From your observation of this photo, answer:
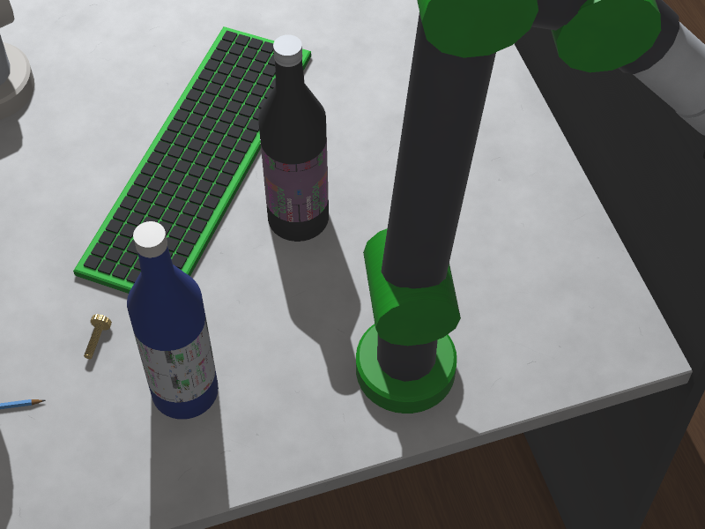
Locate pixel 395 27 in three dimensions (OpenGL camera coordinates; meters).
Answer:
(0.059, 0.328, -1.762)

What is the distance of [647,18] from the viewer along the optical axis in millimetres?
1024

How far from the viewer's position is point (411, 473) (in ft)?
7.112

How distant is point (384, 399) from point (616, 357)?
0.912 ft

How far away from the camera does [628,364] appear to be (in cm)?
145.9

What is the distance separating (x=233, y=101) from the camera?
166.3cm

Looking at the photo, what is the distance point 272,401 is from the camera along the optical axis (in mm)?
1433

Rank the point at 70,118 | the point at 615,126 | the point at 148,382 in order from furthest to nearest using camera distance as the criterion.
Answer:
the point at 70,118 → the point at 615,126 → the point at 148,382

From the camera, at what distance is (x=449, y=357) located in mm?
1425

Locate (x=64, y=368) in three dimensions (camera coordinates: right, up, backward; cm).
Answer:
(-33.0, -11.9, -145.8)

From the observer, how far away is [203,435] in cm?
140.9

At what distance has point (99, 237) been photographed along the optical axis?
1545 millimetres

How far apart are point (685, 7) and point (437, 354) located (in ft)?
5.410

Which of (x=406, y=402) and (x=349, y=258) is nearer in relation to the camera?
(x=406, y=402)

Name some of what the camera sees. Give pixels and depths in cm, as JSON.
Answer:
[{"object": "keyboard", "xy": [190, 162], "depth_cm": 161.0}, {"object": "bolt", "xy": [99, 326], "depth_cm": 147.0}]

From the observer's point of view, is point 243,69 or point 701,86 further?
point 243,69

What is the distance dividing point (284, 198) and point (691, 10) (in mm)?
1612

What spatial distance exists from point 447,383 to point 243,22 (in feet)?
2.108
